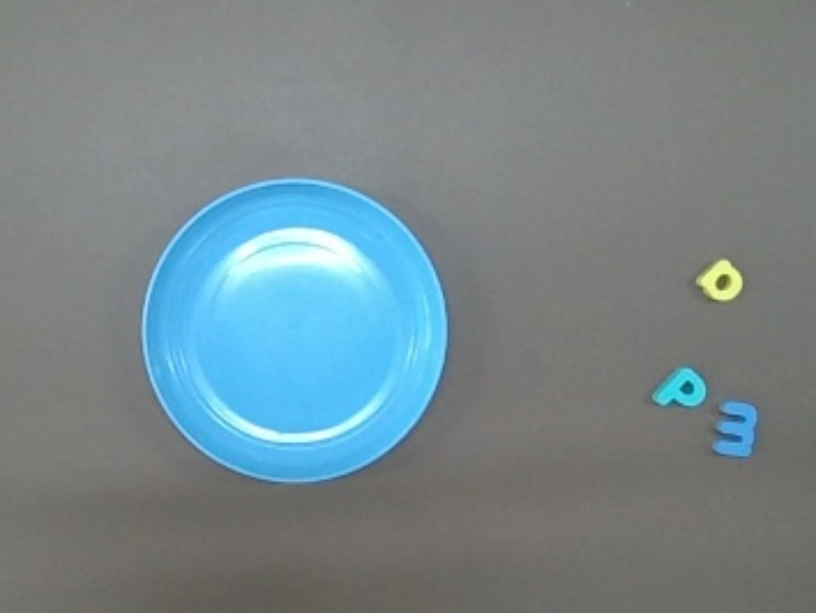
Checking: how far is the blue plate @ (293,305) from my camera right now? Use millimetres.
595 mm
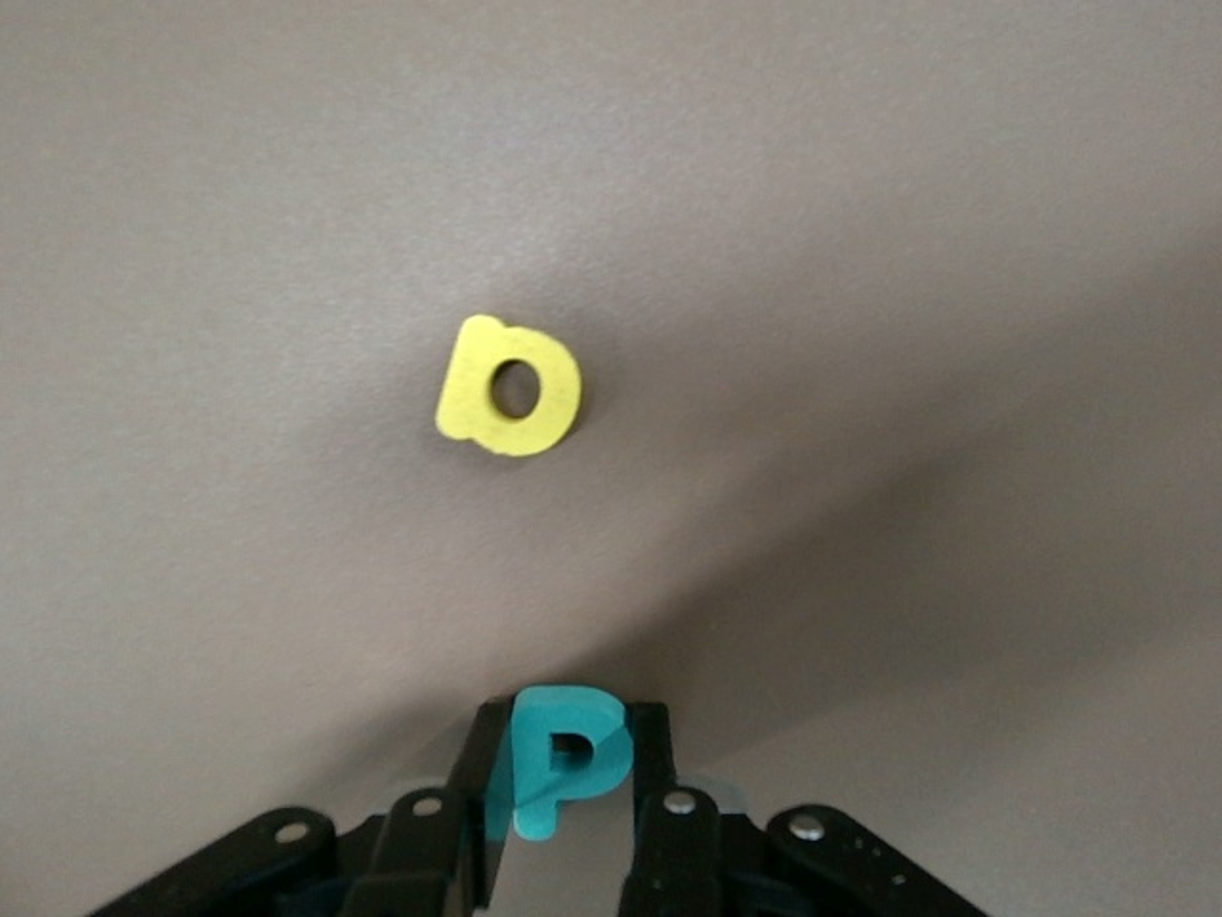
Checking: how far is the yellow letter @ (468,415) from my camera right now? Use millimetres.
140 mm
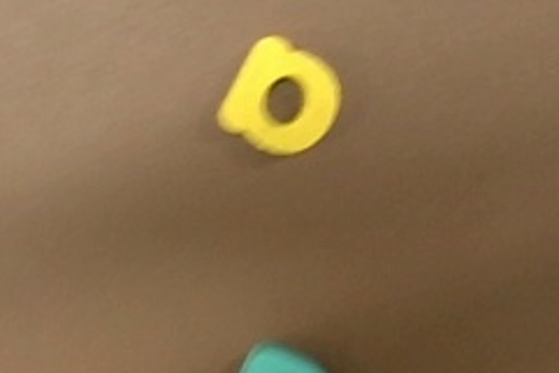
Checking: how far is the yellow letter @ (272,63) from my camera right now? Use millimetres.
213 mm
